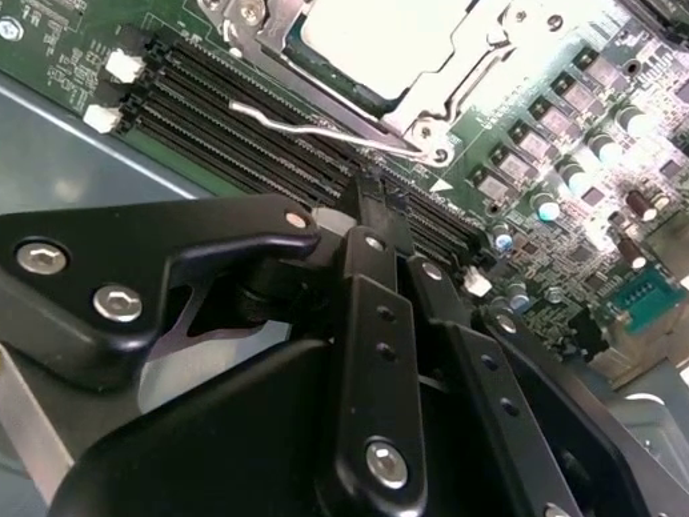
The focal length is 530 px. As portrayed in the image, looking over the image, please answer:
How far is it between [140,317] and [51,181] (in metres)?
0.149

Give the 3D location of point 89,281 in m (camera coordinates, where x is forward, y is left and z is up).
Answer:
(0.072, 0.035, -0.003)

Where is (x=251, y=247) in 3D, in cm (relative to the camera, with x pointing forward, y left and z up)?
(10.0, 1.8, 0.2)

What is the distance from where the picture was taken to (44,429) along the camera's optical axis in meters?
0.065

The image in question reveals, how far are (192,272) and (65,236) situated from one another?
0.070 ft

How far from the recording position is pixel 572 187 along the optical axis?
0.190 metres

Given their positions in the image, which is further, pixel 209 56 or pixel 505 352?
pixel 209 56

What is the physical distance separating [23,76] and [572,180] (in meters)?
0.197

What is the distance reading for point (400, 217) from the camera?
0.480 ft

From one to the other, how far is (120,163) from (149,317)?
134 mm

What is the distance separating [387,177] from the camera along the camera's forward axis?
194 mm

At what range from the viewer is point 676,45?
0.163 meters

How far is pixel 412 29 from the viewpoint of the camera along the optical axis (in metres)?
0.162

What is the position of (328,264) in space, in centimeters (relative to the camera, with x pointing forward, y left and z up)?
(11.4, 0.3, -0.1)

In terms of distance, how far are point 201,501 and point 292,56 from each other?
145mm

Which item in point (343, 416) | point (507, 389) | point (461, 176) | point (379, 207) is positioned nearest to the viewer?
point (343, 416)

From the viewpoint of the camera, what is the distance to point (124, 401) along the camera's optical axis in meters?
0.071

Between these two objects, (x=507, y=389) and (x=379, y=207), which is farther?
(x=379, y=207)

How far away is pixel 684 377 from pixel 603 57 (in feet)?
0.398

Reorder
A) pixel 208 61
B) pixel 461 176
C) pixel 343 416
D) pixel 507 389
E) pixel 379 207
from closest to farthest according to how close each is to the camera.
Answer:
pixel 343 416, pixel 507 389, pixel 379 207, pixel 208 61, pixel 461 176

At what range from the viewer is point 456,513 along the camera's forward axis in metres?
0.070

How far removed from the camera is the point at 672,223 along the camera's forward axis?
206 millimetres

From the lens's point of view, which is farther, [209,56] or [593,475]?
[209,56]
